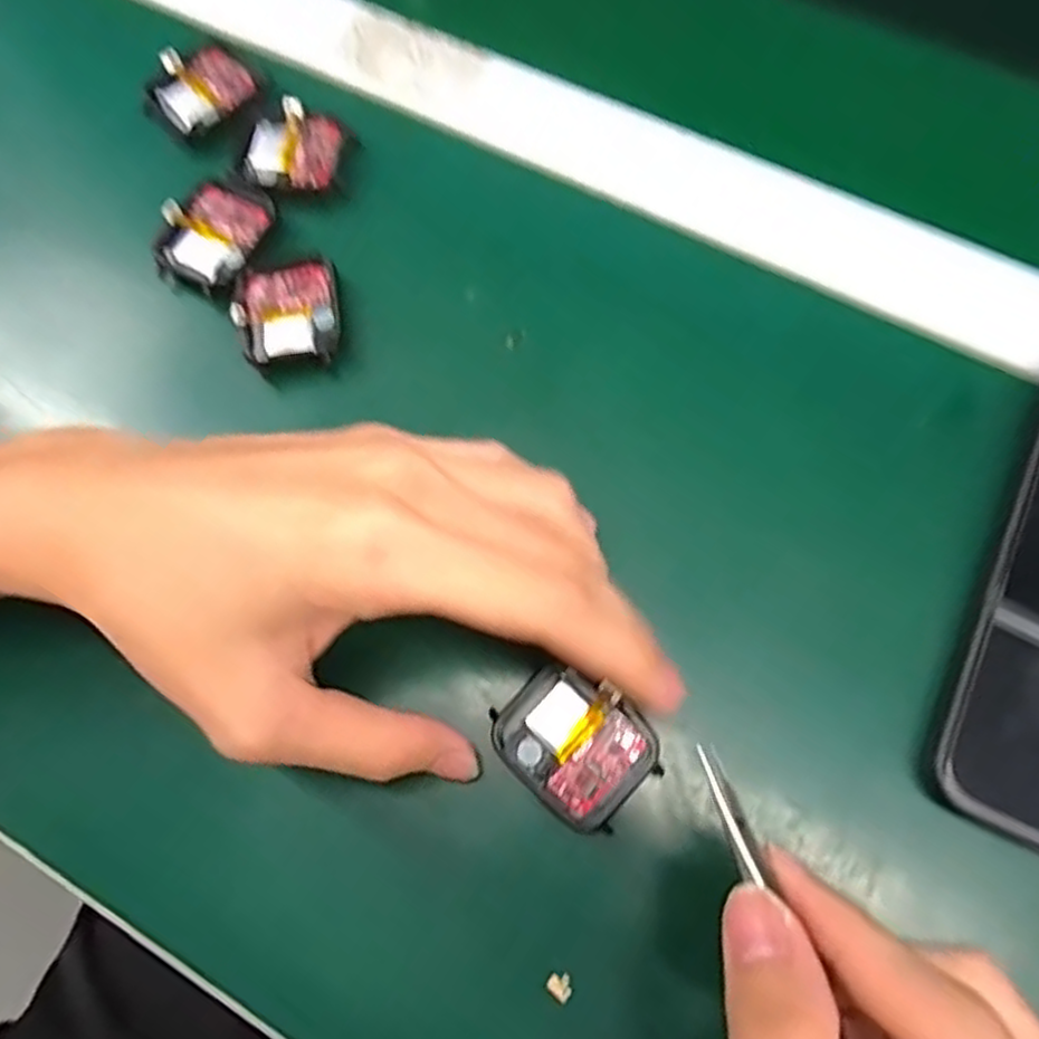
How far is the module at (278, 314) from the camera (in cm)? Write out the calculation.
Edge pixels: (286, 264), (285, 364)
True span: about 3.7 cm
Span in pixels = sqrt((286 - 285)^2 + (364 - 264)^2) = 100 px
Focal length: about 770 px
Depth = focal length * true span / span in pixels = 770 * 3.7 / 100 = 28.5 cm
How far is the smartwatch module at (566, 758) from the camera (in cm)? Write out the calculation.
Edge pixels: (490, 711), (608, 829)
True span: about 5.0 cm
Span in pixels = sqrt((608 - 490)^2 + (829 - 711)^2) = 167 px
Depth = focal length * true span / span in pixels = 770 * 5.0 / 167 = 23.1 cm
